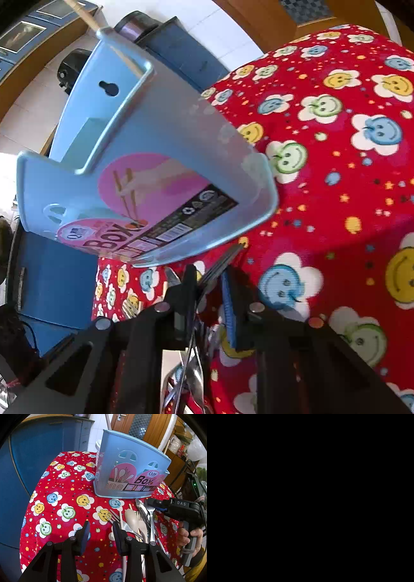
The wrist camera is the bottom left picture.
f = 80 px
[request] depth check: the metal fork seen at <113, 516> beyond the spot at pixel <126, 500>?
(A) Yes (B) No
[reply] B
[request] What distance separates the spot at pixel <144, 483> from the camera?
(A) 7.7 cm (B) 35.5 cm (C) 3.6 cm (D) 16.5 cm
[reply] D
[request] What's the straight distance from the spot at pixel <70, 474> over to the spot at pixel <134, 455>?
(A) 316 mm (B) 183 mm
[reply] B
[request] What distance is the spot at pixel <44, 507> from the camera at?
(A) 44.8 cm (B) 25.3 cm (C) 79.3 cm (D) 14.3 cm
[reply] D
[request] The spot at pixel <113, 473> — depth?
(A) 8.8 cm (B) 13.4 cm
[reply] B
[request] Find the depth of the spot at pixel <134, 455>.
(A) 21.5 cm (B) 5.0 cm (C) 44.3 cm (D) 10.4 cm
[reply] D
